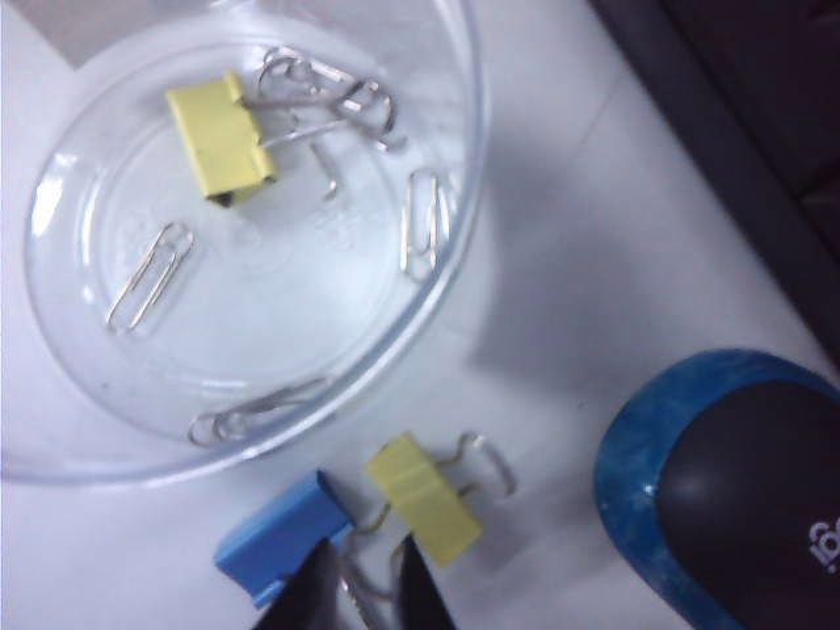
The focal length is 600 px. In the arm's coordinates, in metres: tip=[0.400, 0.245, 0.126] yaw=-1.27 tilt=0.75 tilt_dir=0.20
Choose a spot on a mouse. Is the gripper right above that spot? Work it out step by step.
Mouse: at (729, 487)
Where the gripper would land: (371, 513)
Error right in the picture ≈ 0.063 m
Error up in the picture ≈ 0.010 m
Picture right, in the arm's axes = (cos(yaw), sin(yaw)) = (cos(-1.27), sin(-1.27)) = (0.296, -0.955)
Picture up, in the arm's axes = (-sin(yaw), cos(yaw)) = (0.955, 0.296)
Move = error right · picture right + error up · picture up = 0.063 · (0.296, -0.955) + 0.010 · (0.955, 0.296) = (0.028, -0.057) m
Target = tip + move = (0.400, 0.245) + (0.028, -0.057) = (0.428, 0.188) m
Distance to move = √(0.028² + (-0.057)²) = 0.064 m
Lined up (within 0.02 m)? 0.064 ≥ 0.02, so no
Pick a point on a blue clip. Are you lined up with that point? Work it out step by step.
Blue clip: at (282, 538)
Where the gripper would land: (371, 513)
Error right in the picture ≈ -0.018 m
Error up in the picture ≈ -0.004 m
Picture right, in the arm's axes = (cos(yaw), sin(yaw)) = (cos(-1.27), sin(-1.27)) = (0.296, -0.955)
Picture up, in the arm's axes = (-sin(yaw), cos(yaw)) = (0.955, 0.296)
Move = error right · picture right + error up · picture up = -0.018 · (0.296, -0.955) + (-0.004) · (0.955, 0.296) = (-0.009, 0.016) m
Target = tip + move = (0.400, 0.245) + (-0.009, 0.016) = (0.391, 0.261) m
Distance to move = √((-0.009)² + 0.016²) = 0.018 m
Lined up (within 0.02 m)? 0.018 < 0.02, so yes
